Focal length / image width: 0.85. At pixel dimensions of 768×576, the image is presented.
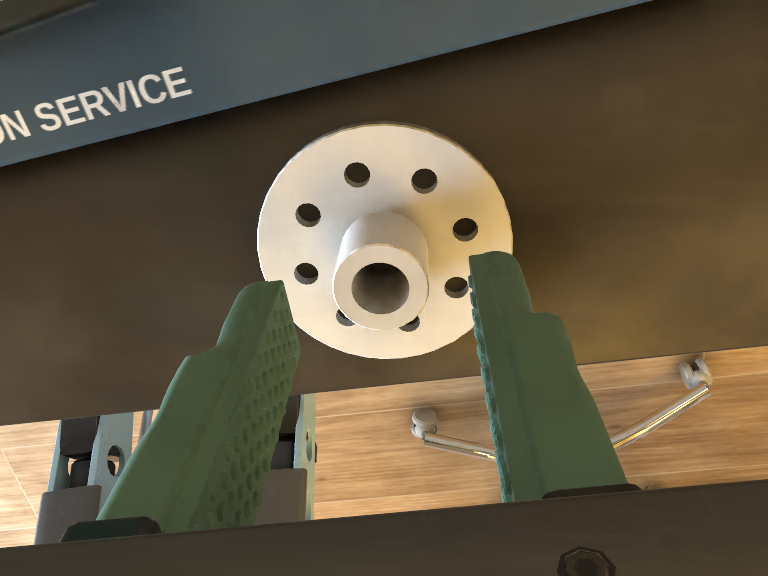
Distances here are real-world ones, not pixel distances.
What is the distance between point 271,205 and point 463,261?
54 mm

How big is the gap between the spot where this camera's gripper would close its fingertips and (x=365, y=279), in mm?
25

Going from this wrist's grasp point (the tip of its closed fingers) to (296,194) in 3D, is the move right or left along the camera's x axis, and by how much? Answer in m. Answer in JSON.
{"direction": "left", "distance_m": 0.023}

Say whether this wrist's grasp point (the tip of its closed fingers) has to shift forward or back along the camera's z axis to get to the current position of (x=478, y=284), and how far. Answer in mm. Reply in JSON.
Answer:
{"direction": "back", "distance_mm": 20}

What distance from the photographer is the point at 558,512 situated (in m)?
0.062

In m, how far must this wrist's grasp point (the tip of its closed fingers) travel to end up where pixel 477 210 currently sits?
0.041

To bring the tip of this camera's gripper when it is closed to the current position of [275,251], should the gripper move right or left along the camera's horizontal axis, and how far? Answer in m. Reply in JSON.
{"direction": "left", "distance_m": 0.029}

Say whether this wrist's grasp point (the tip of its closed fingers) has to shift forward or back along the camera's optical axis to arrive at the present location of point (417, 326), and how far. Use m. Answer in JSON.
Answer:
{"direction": "forward", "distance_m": 0.038}

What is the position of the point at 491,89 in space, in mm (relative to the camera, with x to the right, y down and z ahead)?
(27, -49, 163)

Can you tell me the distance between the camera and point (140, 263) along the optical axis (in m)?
0.189

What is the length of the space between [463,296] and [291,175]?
0.058 m

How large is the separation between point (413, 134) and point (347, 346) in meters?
0.066

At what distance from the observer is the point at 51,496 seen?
67.2 cm

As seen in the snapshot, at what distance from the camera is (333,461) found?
1.398 meters

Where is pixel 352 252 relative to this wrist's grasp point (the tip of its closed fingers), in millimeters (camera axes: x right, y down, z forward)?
(-7, -12, 4)

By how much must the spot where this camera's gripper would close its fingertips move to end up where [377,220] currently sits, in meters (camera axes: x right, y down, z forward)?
(-0.001, -0.021, 0.016)

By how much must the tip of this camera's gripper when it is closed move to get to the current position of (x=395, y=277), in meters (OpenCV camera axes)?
(0.004, -0.007, 0.028)

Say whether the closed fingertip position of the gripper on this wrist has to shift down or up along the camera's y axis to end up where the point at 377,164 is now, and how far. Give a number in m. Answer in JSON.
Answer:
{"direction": "up", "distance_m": 0.036}

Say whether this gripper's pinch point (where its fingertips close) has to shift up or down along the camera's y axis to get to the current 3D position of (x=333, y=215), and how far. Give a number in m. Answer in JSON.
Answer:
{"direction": "up", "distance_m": 0.023}

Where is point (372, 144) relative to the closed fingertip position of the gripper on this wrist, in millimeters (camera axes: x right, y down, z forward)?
(-2, -40, 14)
